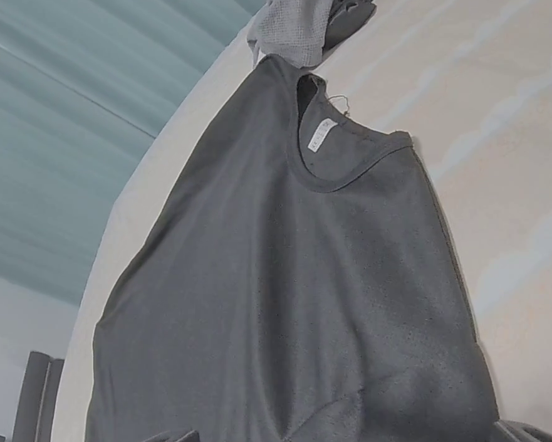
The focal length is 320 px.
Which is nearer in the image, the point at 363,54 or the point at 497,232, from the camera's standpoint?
the point at 497,232

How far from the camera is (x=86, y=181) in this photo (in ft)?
6.01

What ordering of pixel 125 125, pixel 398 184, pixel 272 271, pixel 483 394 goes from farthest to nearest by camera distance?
pixel 125 125 > pixel 272 271 > pixel 398 184 > pixel 483 394

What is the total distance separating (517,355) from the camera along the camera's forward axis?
0.09m

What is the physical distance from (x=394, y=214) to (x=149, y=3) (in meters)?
1.65

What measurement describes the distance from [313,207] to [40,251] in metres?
2.52

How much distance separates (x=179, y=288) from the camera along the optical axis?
35.7 centimetres

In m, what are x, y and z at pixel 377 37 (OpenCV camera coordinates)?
(0.095, -0.189, 0.301)

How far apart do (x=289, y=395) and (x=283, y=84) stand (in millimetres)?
314

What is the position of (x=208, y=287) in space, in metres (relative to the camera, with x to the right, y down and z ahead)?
(-0.064, 0.061, 0.301)

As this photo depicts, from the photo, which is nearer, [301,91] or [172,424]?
[172,424]

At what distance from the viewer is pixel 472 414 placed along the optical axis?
0.298 ft

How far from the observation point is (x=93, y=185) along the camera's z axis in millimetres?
1857

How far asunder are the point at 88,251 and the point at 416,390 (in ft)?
8.09

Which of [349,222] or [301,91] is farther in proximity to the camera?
[301,91]

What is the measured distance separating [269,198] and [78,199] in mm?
2013

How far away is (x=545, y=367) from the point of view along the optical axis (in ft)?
0.27

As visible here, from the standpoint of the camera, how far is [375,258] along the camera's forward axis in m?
0.16

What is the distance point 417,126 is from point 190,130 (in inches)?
26.79

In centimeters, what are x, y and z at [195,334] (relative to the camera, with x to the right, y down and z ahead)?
(-7.4, 9.9, 28.1)

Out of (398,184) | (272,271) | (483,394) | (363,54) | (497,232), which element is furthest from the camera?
(363,54)

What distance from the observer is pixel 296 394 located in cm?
15.8

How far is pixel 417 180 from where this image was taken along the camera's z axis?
0.546 ft
